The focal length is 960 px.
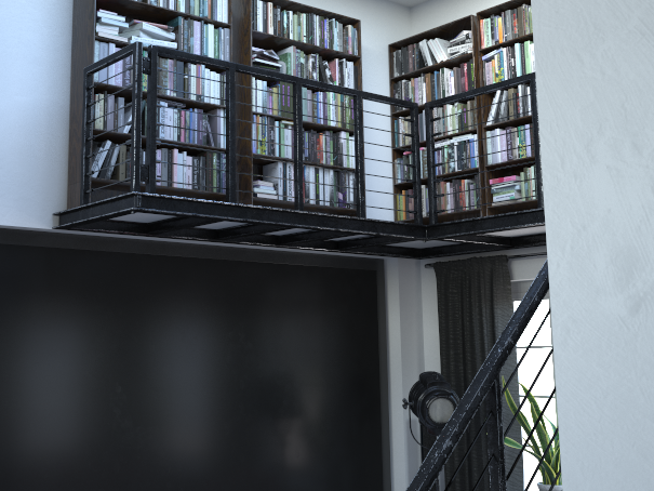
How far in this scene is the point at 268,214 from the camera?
555 centimetres

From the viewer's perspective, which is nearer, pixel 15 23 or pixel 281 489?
pixel 15 23

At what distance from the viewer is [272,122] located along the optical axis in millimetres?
6479

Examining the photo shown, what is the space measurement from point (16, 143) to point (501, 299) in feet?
11.6

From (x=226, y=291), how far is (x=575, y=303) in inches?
214

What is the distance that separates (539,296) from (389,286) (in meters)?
4.98

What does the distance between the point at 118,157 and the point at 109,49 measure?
66 cm

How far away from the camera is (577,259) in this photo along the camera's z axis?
4.04 feet

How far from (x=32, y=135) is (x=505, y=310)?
3.49 m

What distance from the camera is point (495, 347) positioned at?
2510mm

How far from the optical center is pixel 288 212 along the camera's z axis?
18.5 feet

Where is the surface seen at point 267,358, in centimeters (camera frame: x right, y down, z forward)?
(-42, 78, 675)

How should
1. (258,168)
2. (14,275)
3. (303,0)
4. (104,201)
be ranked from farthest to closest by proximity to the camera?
(303,0), (258,168), (14,275), (104,201)

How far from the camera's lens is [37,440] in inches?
219

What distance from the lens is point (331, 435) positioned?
7.07 meters

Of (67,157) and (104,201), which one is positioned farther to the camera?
(67,157)

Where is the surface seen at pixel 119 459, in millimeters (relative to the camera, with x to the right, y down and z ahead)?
(-1276, 1310, 5912)

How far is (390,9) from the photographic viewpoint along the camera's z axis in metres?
7.79

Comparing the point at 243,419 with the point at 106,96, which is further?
the point at 243,419

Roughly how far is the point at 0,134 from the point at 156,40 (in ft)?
3.76

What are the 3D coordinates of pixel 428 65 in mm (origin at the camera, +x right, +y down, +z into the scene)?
(783, -1389, 7404)

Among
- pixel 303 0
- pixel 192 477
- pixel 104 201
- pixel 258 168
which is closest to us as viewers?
pixel 104 201

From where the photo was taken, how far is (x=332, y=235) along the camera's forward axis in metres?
6.31
